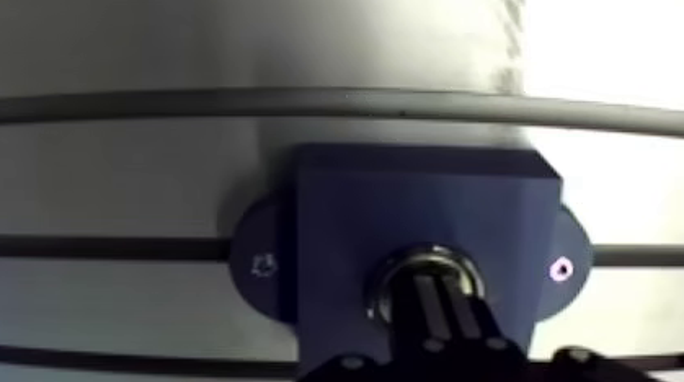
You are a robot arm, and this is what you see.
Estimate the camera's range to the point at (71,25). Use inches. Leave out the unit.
6.8
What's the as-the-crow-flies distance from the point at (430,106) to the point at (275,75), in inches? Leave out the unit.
1.9
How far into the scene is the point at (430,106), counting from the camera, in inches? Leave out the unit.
7.5
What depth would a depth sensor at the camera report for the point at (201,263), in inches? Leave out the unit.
8.1
